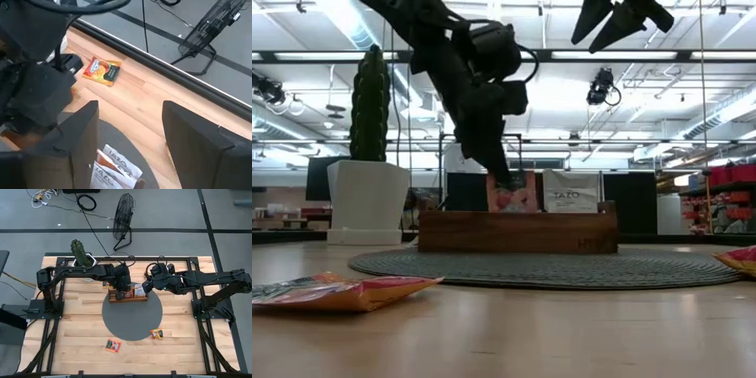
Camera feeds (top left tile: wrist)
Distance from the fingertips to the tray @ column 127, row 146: 301 mm.
